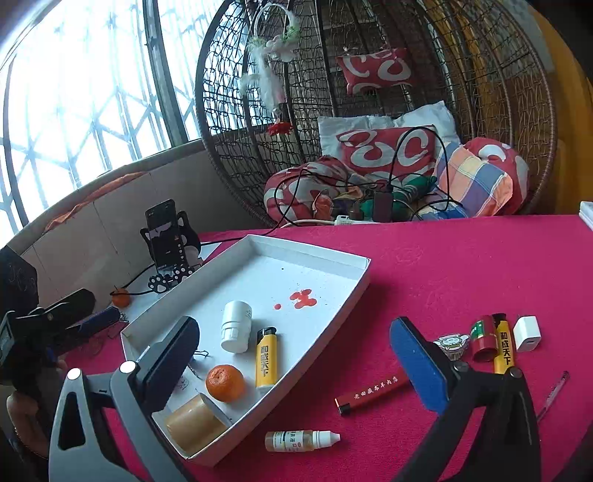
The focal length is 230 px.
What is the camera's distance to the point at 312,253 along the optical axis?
349 millimetres

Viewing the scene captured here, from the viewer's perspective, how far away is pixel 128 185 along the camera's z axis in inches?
18.58

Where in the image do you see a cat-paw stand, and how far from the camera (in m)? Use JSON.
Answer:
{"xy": [191, 237], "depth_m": 0.453}

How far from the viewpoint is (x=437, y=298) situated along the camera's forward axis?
0.778 feet

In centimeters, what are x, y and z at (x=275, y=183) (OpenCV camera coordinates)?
(-4.7, -16.9, 56.5)

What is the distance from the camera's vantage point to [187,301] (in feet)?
1.162

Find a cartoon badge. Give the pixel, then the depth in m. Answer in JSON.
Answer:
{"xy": [450, 345], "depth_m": 0.168}

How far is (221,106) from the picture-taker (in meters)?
0.581

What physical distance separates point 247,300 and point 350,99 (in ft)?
3.147

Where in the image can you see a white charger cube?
[528,333]

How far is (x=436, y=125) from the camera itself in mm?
639

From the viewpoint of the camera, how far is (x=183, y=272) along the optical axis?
0.388 meters

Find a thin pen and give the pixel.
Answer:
[552,395]

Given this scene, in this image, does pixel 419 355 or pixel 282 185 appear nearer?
pixel 419 355

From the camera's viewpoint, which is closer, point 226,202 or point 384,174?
point 384,174

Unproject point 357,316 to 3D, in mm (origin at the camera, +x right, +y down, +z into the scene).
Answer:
(76, 79, 260)

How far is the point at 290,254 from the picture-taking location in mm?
383

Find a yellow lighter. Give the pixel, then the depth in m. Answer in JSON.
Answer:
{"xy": [266, 357], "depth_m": 0.221}

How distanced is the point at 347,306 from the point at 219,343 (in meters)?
0.171

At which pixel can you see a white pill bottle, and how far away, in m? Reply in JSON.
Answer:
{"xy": [236, 326], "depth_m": 0.245}

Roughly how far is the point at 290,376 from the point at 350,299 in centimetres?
10.7

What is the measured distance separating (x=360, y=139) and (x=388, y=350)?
29.82 inches

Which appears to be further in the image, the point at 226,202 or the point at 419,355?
the point at 226,202
